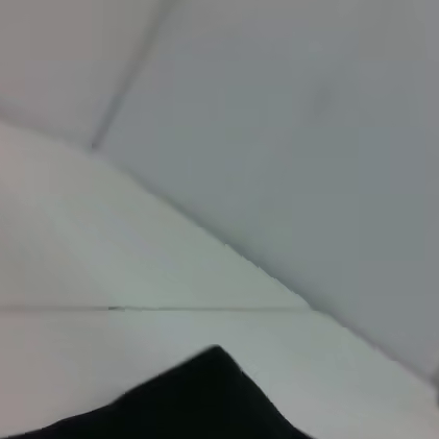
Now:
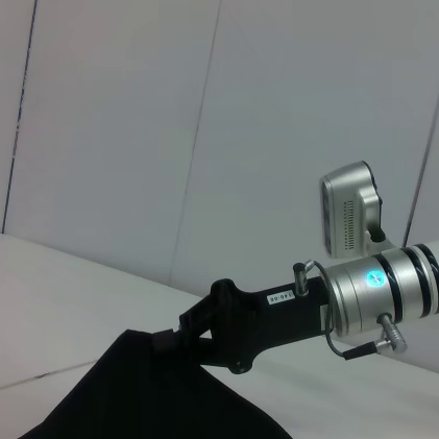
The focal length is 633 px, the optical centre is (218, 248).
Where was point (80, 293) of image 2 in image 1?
[156, 234]
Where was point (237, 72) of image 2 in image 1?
[380, 58]
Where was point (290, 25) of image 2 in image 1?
out of view
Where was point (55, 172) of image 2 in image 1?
[160, 105]
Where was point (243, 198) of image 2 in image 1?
[343, 189]
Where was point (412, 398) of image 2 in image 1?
out of view
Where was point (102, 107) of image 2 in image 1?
[228, 54]
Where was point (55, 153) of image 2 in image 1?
[166, 87]
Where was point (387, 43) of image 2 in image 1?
out of view
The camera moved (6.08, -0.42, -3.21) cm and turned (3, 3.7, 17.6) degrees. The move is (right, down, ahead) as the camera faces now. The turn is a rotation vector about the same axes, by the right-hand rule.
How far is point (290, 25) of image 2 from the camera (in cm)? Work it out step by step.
In image 1: out of view, so can't triangulate
Depth by eye ~ 96.9 cm
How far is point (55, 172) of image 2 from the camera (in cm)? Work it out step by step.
In image 1: (160, 105)
Lens distortion: small
Corrected for the turn = (160, 105) rotated by (-3, -3.7, -17.6) degrees = (84, 168)
Shift in x = 84 - 55 = 29 px
Pixels from centre = 84 - 218 = -134 px
Depth = (focal length * move right - pixels from centre * move ahead) / shift = (633 * 6.08 - (-134) * (-3.21)) / 29 = (3848.64 - 430.14) / 29 = 3418.5 / 29 = 117.9 cm
